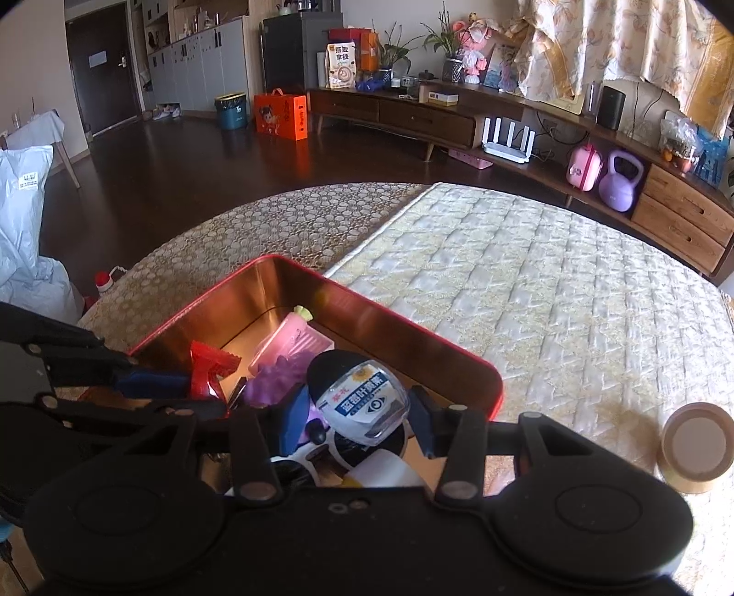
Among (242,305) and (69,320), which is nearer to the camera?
(242,305)

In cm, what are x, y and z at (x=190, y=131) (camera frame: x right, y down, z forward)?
(-152.3, -162.3, 248.1)

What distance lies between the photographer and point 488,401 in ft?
0.554

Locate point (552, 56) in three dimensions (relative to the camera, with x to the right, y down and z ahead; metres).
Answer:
(0.888, -1.187, 1.057)

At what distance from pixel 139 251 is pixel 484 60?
6.301ft

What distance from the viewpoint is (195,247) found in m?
0.358

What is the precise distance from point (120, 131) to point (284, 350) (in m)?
4.858

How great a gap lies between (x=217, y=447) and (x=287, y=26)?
245.5 cm

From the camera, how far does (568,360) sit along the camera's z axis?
24.2cm

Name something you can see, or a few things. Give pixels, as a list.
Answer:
- small clear bottle (367, 406)

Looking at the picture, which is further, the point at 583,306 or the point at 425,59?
the point at 425,59

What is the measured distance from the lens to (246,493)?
0.053 meters

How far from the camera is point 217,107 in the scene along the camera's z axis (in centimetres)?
221.3

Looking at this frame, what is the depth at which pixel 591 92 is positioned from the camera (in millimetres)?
1074

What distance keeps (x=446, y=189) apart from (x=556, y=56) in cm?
141.9

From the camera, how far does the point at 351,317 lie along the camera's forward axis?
22.2 centimetres

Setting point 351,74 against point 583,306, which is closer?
point 583,306

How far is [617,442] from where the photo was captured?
187 mm
